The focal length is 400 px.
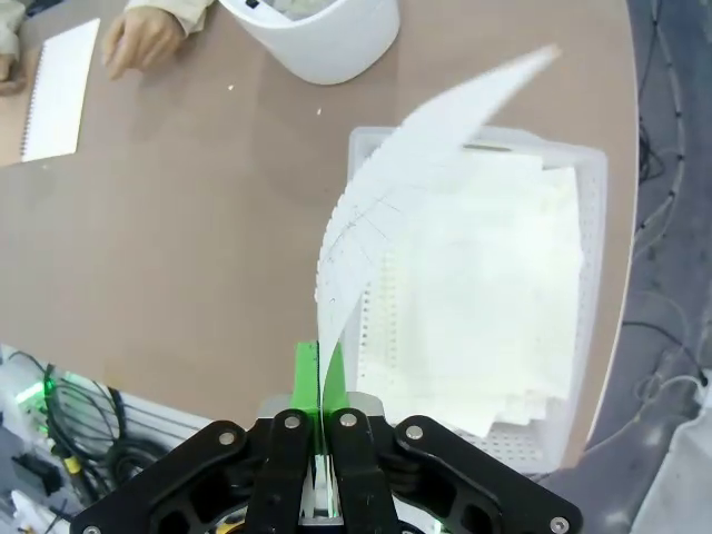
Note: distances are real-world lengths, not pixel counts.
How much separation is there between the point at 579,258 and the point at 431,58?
0.785ft

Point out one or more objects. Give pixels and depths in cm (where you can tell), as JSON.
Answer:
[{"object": "paper", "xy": [389, 213]}, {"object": "basket", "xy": [592, 167], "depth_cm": 29.3}]

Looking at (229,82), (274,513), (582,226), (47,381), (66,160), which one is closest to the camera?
(274,513)

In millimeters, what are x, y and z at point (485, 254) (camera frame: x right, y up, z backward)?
(112, 20, -341)

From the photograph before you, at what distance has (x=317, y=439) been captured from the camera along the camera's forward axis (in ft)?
0.358

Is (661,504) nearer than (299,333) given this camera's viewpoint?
No

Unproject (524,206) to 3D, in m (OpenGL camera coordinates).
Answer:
(0.145, 0.061, -0.327)

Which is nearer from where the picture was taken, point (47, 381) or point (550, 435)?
point (550, 435)

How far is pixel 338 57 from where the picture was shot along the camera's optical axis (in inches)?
12.41

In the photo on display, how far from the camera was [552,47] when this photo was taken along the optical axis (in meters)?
0.338

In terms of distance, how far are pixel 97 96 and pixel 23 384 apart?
605 mm

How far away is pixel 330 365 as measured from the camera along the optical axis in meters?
0.130

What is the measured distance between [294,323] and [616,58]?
45.6 centimetres

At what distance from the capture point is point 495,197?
1.085 feet

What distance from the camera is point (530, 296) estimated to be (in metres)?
0.335

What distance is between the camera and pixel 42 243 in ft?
1.532

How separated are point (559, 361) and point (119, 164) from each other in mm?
530

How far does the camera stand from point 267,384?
429 millimetres
